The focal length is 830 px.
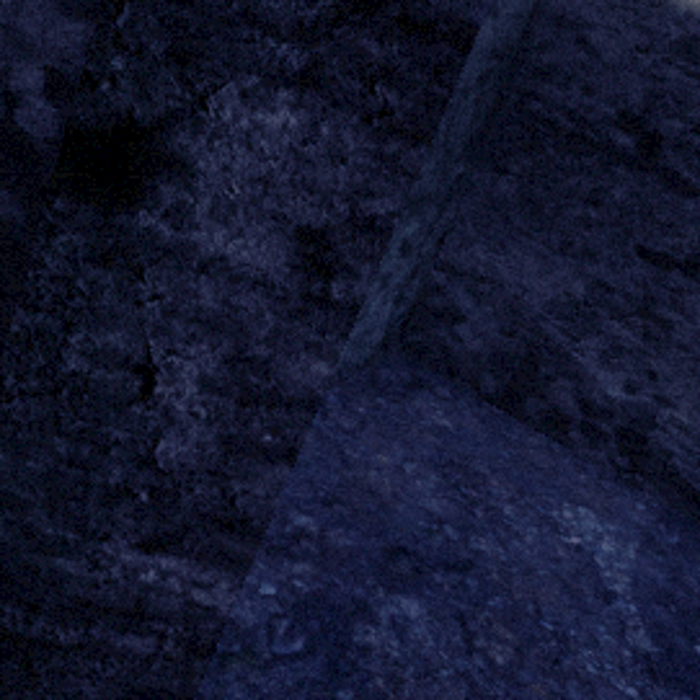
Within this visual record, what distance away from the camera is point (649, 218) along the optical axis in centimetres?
460

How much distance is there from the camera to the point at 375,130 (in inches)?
55.2

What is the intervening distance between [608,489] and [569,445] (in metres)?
0.36

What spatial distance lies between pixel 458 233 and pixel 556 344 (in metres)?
0.87

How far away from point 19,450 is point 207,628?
58 cm

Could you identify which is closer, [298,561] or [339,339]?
[339,339]

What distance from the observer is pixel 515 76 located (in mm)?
4693

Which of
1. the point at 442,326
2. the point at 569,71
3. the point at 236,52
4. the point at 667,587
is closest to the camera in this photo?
the point at 236,52

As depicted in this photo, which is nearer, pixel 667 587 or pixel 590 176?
pixel 667 587

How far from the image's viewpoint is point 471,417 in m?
4.99

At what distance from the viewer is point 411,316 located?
5.32 meters

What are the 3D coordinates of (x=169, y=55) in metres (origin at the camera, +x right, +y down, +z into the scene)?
(-0.30, -0.49, 1.30)

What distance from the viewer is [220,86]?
134 centimetres

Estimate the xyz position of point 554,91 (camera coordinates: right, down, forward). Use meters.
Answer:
(1.16, -1.50, 4.63)

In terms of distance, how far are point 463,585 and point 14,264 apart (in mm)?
2264

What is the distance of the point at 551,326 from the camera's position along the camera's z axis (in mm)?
4978

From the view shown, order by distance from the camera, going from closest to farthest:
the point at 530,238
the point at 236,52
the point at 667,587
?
the point at 236,52, the point at 667,587, the point at 530,238

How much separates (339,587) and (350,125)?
221cm

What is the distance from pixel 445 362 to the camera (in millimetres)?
5316

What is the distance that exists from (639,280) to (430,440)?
1481 millimetres

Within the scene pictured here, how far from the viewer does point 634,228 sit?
15.2ft

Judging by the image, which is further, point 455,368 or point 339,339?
point 455,368

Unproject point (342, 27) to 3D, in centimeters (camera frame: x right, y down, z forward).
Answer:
(-1, -54, 131)
